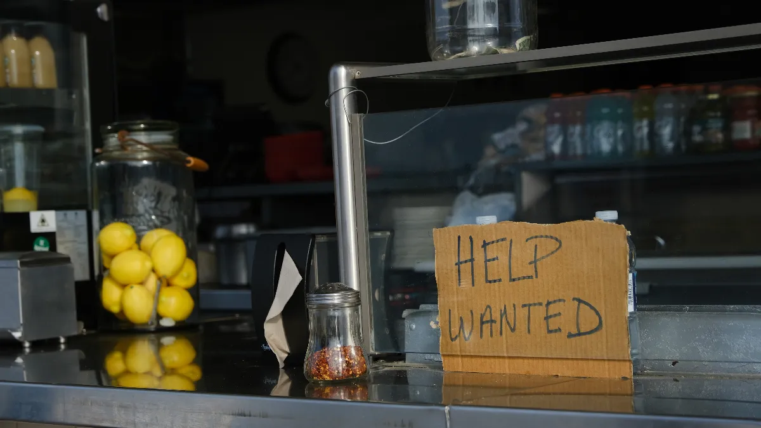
* **length of the red pepper flake shaker near 334,335:** 0.13 metres
* **the red pepper flake shaker near 334,335 width, estimated:** 0.07 metres
* **depth at the napkin dispenser near 269,288:** 2.09 metres
* **the plastic bottle with white cap near 631,283 end-to-end length:** 0.19 metres
* **the napkin dispenser near 269,288 to the plastic bottle with white cap near 631,283 straight line:** 0.55 metres
